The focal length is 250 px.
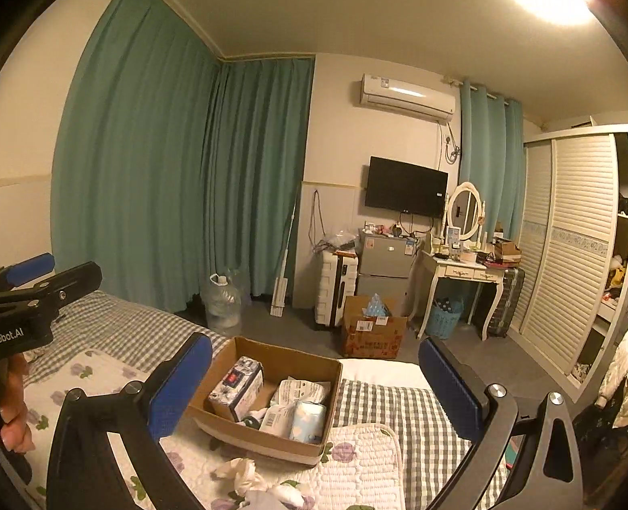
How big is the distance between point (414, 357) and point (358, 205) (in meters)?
1.312

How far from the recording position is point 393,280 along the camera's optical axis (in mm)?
1816

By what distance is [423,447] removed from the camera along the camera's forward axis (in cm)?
30.1

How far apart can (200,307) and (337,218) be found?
1400 millimetres

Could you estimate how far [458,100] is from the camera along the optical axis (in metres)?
1.780

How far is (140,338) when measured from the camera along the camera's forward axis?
1.629 ft

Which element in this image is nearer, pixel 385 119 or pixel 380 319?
pixel 380 319

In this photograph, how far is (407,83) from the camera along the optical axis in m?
1.661

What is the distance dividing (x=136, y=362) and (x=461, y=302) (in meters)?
2.281

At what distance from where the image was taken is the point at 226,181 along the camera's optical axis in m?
2.102

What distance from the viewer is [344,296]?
5.933 ft

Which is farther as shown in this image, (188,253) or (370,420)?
(188,253)

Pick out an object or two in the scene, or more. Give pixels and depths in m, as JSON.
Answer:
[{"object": "flowered quilt", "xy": [357, 468], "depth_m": 0.288}, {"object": "checked sheet", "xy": [397, 399], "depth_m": 0.425}, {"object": "open cardboard box", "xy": [276, 356], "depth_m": 0.436}, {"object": "pale blue roll", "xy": [308, 422], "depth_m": 0.316}, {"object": "patterned pack", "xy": [236, 385], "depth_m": 0.357}]

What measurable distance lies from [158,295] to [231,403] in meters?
1.520

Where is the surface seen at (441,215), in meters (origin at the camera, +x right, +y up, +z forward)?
(1.127, 0.360, 1.980)

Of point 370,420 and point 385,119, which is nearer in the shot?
point 370,420

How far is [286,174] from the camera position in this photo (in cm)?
209.5

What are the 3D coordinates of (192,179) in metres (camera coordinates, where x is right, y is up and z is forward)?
(-1.024, 0.642, 1.843)
